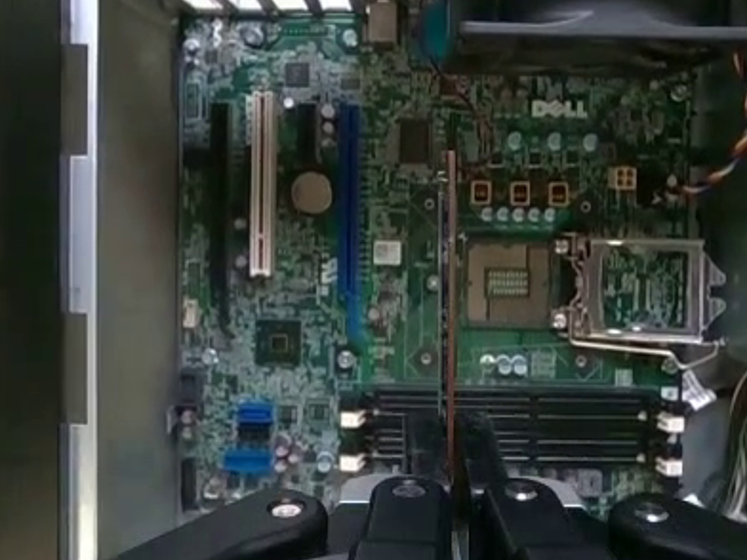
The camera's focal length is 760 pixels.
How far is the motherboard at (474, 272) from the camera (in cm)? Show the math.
Actual size: about 24.2 cm
Opposite edges: (182, 263), (689, 280)
Size in the image = sqrt((689 - 182)^2 + (280 - 263)^2) = 507 px
Distance from the camera = focal length * actual size / size in the image = 760 * 24.2 / 507 = 36.3 cm
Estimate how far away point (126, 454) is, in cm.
30.6
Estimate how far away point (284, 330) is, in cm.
36.4
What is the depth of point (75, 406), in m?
0.214
